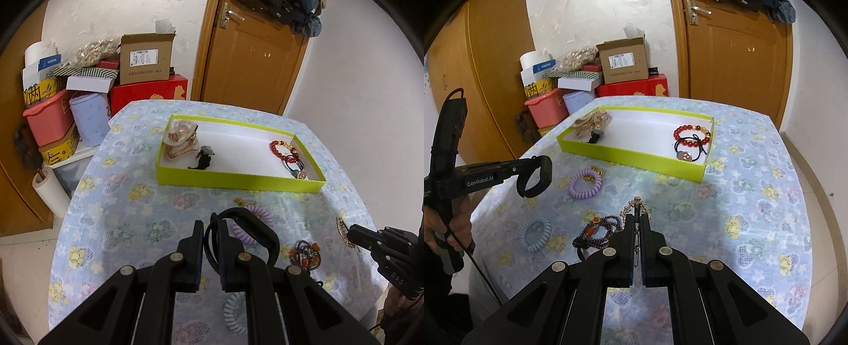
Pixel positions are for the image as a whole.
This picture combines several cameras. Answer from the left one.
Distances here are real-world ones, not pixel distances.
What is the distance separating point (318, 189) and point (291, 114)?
1.422m

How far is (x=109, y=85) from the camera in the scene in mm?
479

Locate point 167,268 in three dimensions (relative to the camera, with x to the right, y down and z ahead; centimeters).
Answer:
(-2.1, 4.2, 6.9)

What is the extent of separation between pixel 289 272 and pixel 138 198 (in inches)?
7.26

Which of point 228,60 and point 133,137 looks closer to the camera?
point 133,137

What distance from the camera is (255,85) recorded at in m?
1.013

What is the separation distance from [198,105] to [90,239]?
1.341 feet

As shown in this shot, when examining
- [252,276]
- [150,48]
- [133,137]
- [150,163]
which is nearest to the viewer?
[252,276]

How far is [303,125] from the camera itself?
483 mm

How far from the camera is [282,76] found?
103.0cm

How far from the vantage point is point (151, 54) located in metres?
0.535

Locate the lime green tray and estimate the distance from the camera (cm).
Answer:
[238,182], 21.7 cm

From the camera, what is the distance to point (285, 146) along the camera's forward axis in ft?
1.124

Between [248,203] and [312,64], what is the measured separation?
1.522m

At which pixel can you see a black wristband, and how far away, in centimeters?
(254, 228), 12.5 centimeters

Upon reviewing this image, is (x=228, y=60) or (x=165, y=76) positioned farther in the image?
(x=228, y=60)

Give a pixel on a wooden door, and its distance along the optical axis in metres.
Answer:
[251,53], 0.801 metres

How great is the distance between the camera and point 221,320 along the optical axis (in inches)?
4.49

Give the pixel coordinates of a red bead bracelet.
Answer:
[282, 151]

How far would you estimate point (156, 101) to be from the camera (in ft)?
1.341

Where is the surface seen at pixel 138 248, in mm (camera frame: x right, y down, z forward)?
(-75, 70, 152)
